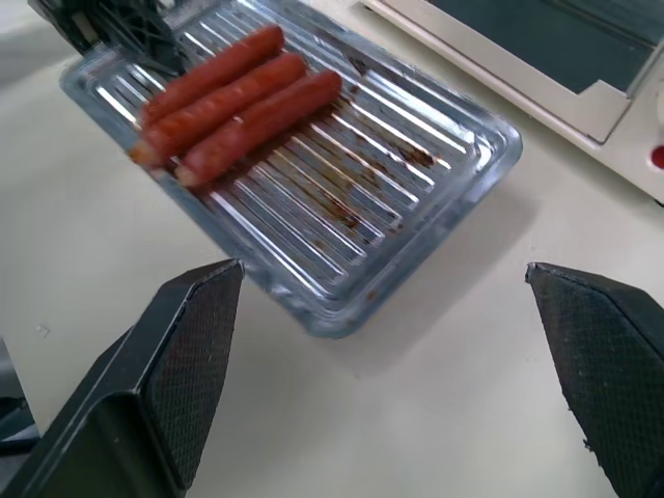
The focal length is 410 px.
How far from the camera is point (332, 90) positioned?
0.256 meters

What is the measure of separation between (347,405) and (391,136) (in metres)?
0.158

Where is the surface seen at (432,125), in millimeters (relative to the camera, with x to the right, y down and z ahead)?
(64, -76, 249)

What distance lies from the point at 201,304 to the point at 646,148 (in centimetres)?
21.5

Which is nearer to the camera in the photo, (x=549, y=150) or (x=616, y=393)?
(x=616, y=393)

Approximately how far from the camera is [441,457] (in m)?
0.170

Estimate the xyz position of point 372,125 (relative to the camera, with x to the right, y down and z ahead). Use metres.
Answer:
(0.029, -0.077, 0.256)

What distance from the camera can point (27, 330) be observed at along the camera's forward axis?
206 mm

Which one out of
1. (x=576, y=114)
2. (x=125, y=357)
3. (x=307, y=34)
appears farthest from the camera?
(x=307, y=34)

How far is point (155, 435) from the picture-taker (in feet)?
0.196

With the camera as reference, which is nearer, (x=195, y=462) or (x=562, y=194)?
(x=195, y=462)

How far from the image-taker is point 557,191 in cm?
24.0

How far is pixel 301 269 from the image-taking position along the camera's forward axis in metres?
0.212

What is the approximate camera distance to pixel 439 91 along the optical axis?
25.1 centimetres

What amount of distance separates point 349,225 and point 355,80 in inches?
4.29

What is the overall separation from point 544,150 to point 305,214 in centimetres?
15.7

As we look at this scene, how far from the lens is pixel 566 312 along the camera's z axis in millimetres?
84

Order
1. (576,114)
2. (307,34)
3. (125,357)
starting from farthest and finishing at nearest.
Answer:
(307,34) > (576,114) > (125,357)

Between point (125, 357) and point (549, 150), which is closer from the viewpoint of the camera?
point (125, 357)

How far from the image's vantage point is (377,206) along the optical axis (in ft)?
0.757

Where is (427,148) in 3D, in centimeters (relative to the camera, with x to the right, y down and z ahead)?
(6.0, -5.9, 24.4)

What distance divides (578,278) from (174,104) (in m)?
0.224

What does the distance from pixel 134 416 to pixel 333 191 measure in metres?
0.192
